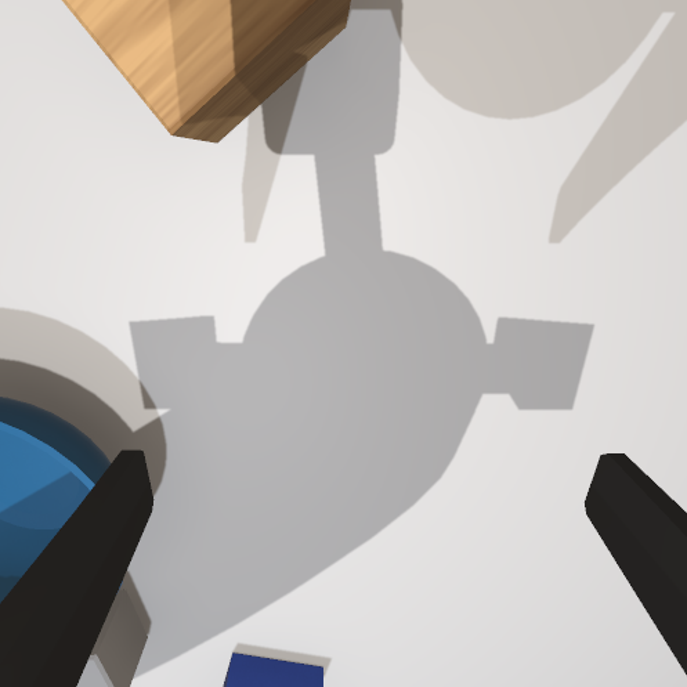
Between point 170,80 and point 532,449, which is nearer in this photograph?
point 170,80

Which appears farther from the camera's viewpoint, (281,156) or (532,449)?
(532,449)

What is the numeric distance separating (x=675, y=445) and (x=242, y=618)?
227mm

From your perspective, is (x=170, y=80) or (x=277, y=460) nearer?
(x=170, y=80)

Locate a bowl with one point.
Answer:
(4, 498)

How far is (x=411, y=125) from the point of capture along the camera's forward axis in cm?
15.6

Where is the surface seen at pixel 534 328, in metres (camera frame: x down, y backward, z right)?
(-0.006, -0.185, 0.075)

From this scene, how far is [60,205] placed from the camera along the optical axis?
0.525 ft

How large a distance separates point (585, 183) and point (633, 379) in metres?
0.09

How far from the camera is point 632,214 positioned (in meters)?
0.17

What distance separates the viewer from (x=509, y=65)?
152mm

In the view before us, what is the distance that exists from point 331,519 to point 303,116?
6.69 inches

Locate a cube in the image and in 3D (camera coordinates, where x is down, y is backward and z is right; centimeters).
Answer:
(208,36), at (-6.5, -10.0, -2.9)

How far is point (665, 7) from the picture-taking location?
148mm

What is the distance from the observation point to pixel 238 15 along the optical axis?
99 millimetres

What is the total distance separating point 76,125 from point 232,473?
0.14 m

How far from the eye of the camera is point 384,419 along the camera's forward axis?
19.7 centimetres

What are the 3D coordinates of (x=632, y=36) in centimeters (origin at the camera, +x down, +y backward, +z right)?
(-9.6, -15.1, 9.0)

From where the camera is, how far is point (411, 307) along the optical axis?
17.9 cm
